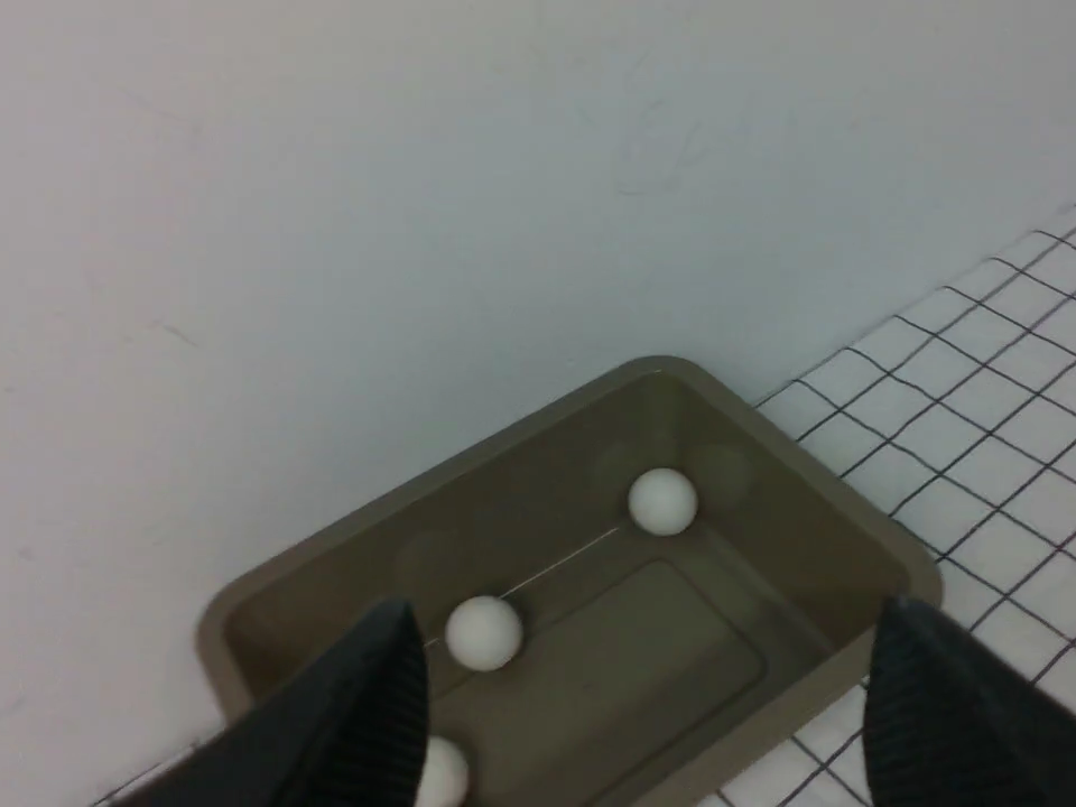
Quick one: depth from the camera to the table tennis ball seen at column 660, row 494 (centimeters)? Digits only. 58.7
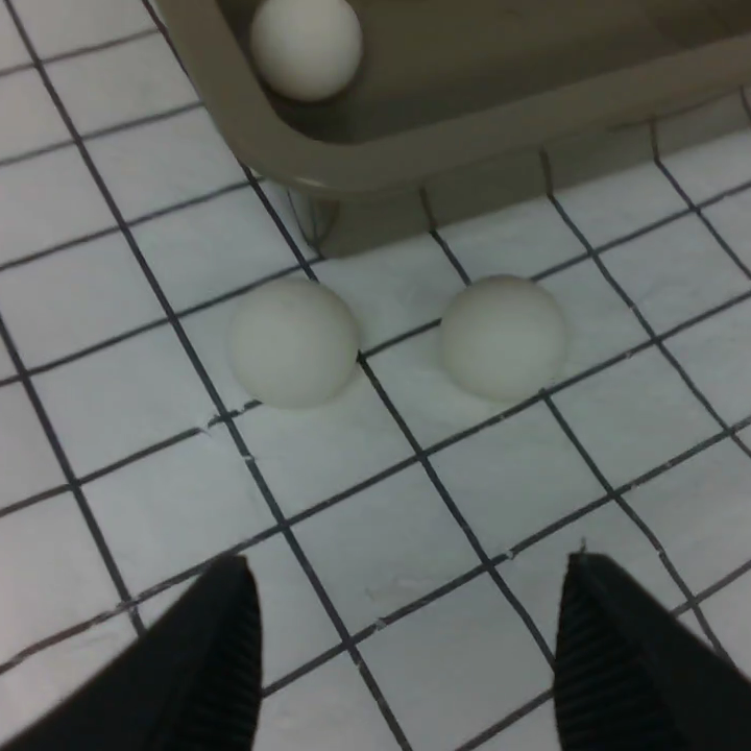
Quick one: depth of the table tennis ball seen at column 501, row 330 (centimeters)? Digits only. 28.6
